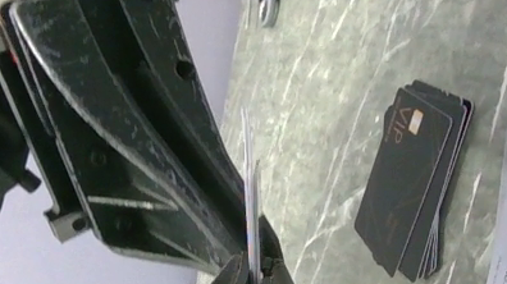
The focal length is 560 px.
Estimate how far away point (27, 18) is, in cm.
18.8
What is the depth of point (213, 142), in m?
0.197
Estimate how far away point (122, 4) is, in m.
0.200
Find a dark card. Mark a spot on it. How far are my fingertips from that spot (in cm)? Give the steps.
Where the fingertips would meet: at (257, 268), depth ≈ 14.9 cm
Dark card: at (418, 124), depth ≈ 27.2 cm
Forward = object depth - fingertip depth = 27.2 - 14.9 = 12.3 cm
Right of the fingertips ≈ 7.4 cm
Down from the fingertips ≈ -5.5 cm
Straight-line distance = √(forward² + right² + down²) = √(12.3² + 7.4² + (-5.5)²) = 15.4 cm
